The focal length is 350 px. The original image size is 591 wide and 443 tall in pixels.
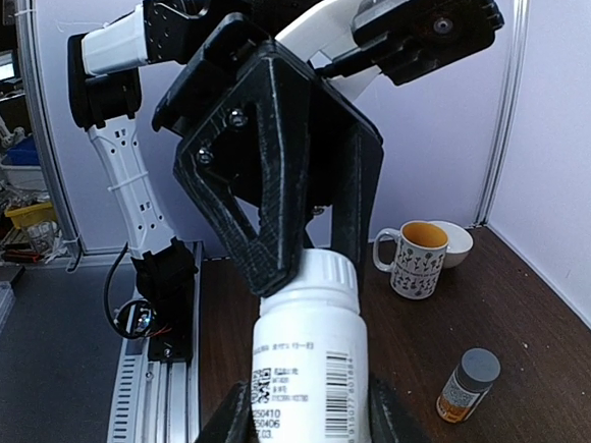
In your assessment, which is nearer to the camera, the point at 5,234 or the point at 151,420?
the point at 151,420

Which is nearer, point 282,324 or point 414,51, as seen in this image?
point 282,324

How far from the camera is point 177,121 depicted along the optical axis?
0.143 metres

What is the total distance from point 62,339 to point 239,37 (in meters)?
0.588

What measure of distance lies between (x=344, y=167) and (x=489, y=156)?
808 mm

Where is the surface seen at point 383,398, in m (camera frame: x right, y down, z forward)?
(0.022, 0.045, 0.078)

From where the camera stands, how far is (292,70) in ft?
0.383

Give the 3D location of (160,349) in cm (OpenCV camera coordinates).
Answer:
(-20.7, 19.7, 47.9)

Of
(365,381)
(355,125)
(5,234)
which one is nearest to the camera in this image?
(365,381)

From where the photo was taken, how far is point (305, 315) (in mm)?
85

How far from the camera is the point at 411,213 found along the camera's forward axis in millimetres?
811

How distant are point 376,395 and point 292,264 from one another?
0.042 metres

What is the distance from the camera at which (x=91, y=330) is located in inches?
19.88

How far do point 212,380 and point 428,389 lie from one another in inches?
12.16

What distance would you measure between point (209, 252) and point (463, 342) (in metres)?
0.544

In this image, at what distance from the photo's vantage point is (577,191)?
537 mm

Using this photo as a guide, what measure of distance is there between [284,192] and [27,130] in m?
1.255

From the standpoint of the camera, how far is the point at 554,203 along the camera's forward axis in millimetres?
602

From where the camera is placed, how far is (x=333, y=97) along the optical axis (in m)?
0.134

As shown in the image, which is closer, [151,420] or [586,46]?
[151,420]

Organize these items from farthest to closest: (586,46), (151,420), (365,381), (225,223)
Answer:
(586,46) > (151,420) > (225,223) > (365,381)

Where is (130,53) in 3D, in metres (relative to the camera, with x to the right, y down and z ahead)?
(-0.153, -0.153, 0.267)

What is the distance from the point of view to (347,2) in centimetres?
12.1
